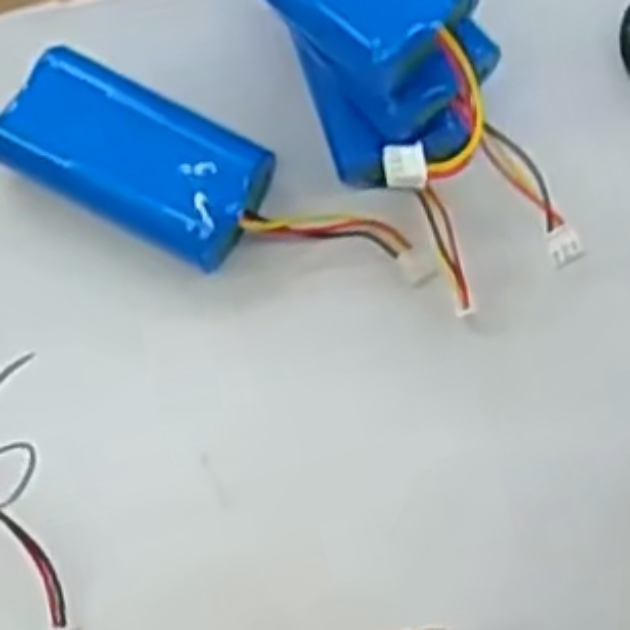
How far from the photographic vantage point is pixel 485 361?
1.008 feet

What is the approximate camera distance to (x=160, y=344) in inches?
12.46

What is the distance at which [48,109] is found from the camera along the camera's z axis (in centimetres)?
32.1

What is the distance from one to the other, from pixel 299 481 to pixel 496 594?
0.190 feet

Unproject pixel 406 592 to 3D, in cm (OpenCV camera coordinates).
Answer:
(2.3, 7.0, 29.9)

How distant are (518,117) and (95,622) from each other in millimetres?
171

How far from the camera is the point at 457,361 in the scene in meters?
0.31

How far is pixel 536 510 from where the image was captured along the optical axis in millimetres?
300

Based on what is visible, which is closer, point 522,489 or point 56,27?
point 522,489

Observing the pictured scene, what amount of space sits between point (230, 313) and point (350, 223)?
0.129 feet

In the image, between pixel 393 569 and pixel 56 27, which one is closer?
pixel 393 569

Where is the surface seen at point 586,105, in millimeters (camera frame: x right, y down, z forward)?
(74, -57, 321)

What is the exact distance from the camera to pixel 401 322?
0.31 m

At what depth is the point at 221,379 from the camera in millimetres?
314

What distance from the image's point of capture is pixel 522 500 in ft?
0.99

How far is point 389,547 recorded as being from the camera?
30.3 cm

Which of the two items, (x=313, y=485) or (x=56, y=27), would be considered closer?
(x=313, y=485)

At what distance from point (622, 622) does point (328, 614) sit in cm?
7.4

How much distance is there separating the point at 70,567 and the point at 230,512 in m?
0.04

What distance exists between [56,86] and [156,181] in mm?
38

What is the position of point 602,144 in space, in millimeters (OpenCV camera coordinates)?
(78, -46, 317)
